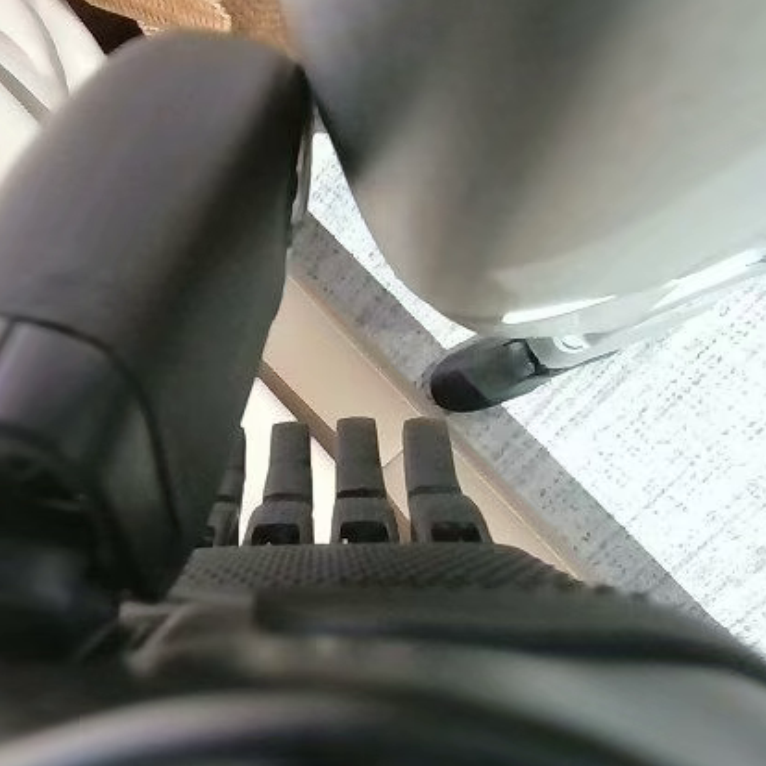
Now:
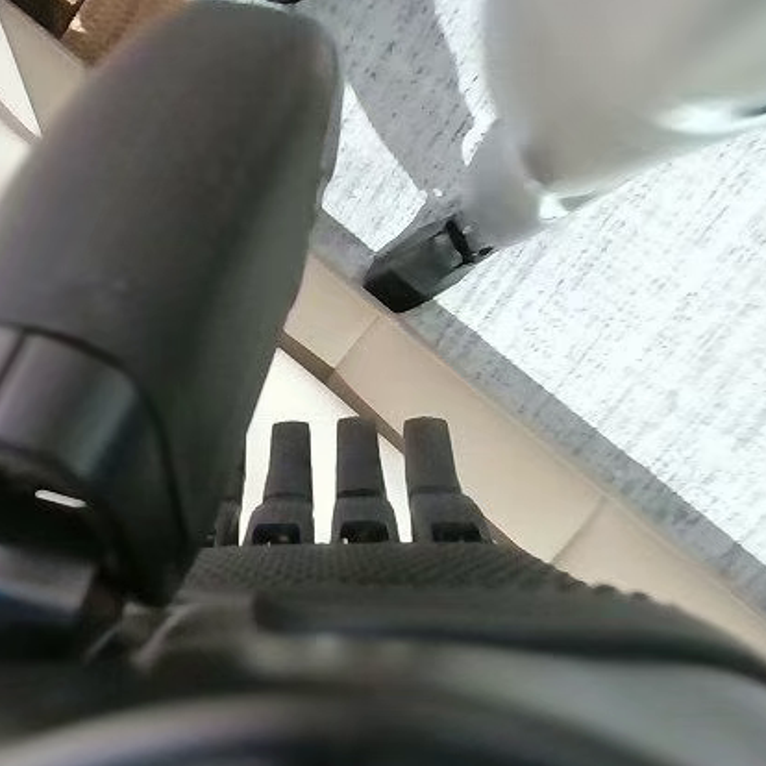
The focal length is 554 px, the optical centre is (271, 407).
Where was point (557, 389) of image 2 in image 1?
[630, 523]
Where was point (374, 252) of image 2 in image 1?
[446, 350]
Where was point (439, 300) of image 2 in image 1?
[508, 408]
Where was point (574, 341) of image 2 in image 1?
[653, 474]
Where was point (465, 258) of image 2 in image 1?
[538, 369]
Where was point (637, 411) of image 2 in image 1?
[720, 563]
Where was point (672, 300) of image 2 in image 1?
out of view
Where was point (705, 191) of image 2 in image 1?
out of view
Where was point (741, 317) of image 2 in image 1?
out of view
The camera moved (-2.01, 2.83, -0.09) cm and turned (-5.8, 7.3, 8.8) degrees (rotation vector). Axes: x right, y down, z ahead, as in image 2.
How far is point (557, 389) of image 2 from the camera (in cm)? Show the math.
Same point in image 1: (630, 523)
Lens distortion: small
Without the rotation = (630, 523) rotated by (5.8, -7.3, -8.8) degrees = (542, 413)
Disparity in y = 413 - 389 = 24 px
Pixels from centre = 413 - 407 = 6 px
Depth = (focal length * move down - pixels from centre * move ahead) / disparity = (554 * 2.83 - 6 * (-0.09)) / 24 = (1567.82 - (-0.54)) / 24 = 1568.36 / 24 = 65.3 cm
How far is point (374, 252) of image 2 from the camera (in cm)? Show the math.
Same point in image 1: (446, 350)
Lens distortion: small
Without the rotation = (446, 350) rotated by (5.8, -7.3, -8.8) degrees = (359, 275)
Disparity in y = 275 - 252 = 23 px
Pixels from centre = 275 - 407 = -132 px
Depth = (focal length * move down - pixels from centre * move ahead) / disparity = (554 * 2.83 - (-132) * (-0.09)) / 23 = (1567.82 - 11.88) / 23 = 1555.94 / 23 = 67.6 cm
